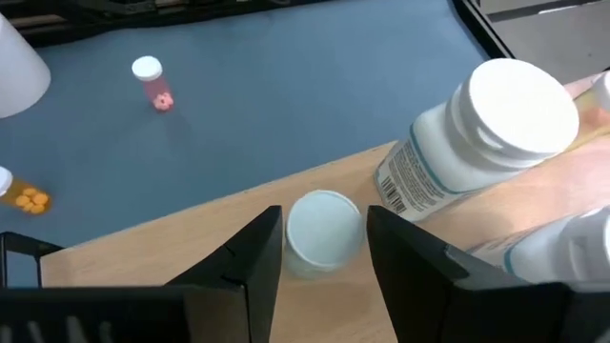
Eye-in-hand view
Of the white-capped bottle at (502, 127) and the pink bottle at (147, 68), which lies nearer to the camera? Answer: That's the white-capped bottle.
